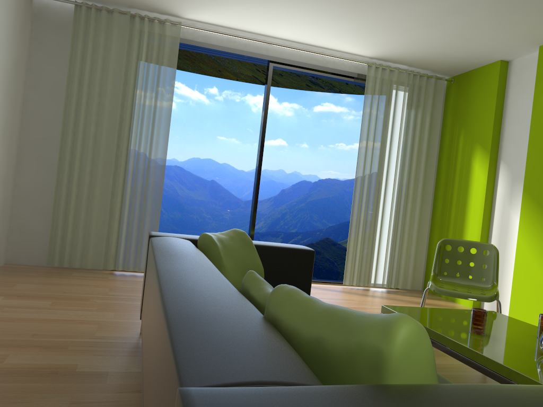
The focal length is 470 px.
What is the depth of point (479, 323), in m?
2.325
